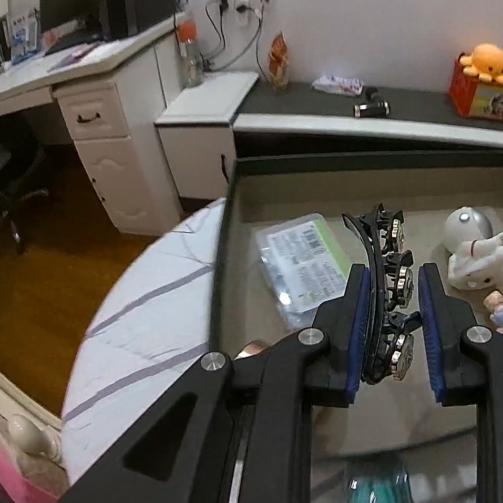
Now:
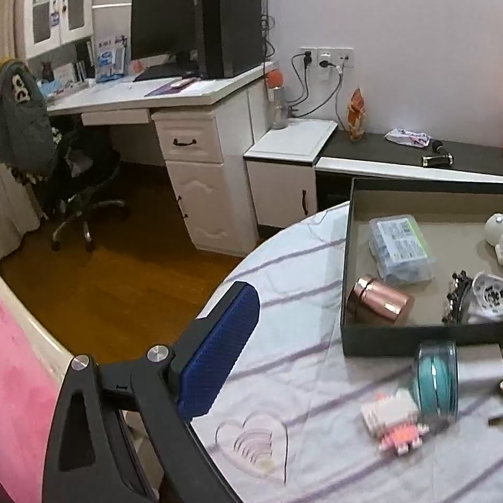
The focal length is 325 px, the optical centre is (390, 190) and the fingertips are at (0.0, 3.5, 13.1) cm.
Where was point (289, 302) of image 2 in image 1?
[160, 372]
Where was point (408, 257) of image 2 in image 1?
[323, 296]
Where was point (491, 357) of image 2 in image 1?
[462, 461]
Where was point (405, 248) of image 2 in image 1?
[315, 280]
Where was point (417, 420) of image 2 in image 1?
out of view
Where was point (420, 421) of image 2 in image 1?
out of view
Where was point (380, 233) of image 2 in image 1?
[273, 254]
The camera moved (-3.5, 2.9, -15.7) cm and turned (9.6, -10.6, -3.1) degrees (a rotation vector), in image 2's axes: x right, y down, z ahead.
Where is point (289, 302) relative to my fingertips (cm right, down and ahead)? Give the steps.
Same point in image 1: (160, 372)
Lens distortion: too large to triangulate
Estimated depth ≈ 31.9 cm
Right of the camera ≈ -10.7 cm
Down from the camera ≈ 11.9 cm
Offset = (right, down, depth) − fingertips = (-10.7, 11.9, 31.9) − (0.0, 3.5, 13.1) = (-10.7, 8.4, 18.8) cm
Between the fingers? no
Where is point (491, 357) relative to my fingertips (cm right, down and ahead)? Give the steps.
Same point in image 1: (462, 461)
Lens distortion: too large to triangulate
Estimated depth ≈ 26.0 cm
Right of the camera ≈ 9.3 cm
Down from the camera ≈ 15.3 cm
Offset = (right, down, depth) − fingertips = (9.3, 15.3, 26.0) − (0.0, 3.5, 13.1) = (9.3, 11.8, 12.9) cm
Between the fingers? no
